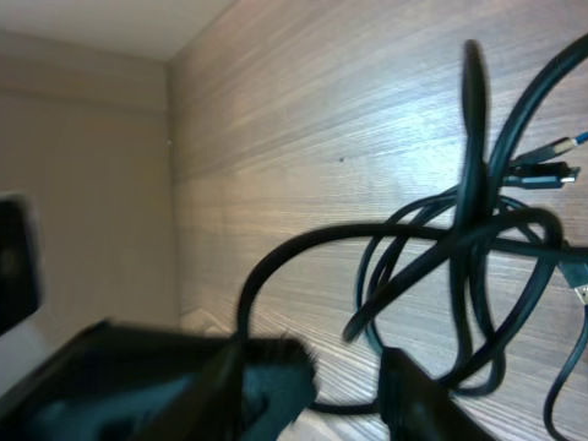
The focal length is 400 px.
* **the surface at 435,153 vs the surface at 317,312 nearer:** the surface at 435,153
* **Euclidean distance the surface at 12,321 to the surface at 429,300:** 34.3 cm
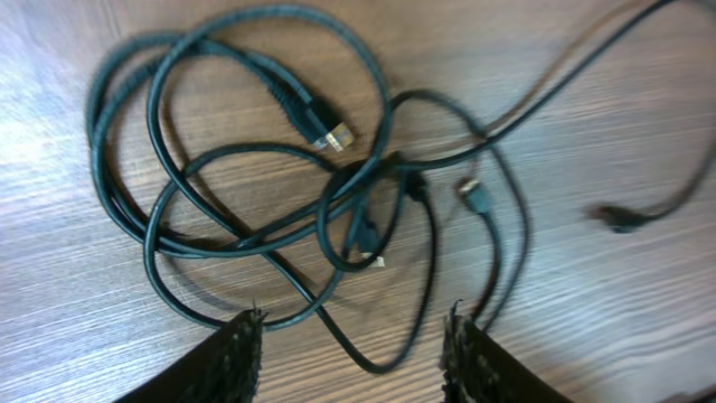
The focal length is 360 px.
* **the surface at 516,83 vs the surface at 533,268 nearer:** the surface at 516,83
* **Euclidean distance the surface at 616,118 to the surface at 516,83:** 10.0 cm
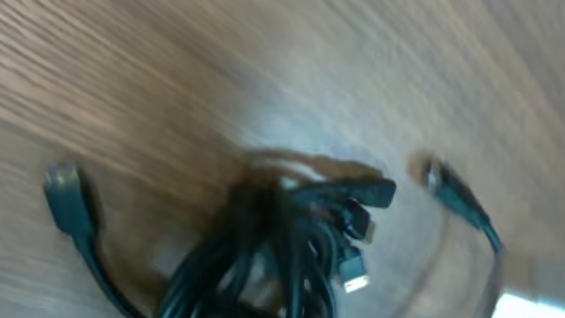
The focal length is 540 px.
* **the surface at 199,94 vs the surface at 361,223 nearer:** the surface at 199,94
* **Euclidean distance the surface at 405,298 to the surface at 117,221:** 19.5 cm
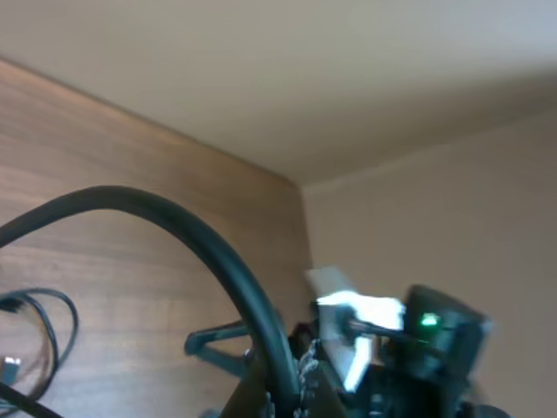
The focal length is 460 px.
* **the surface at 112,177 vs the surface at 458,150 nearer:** the surface at 112,177
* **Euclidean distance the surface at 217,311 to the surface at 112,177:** 27.7 cm
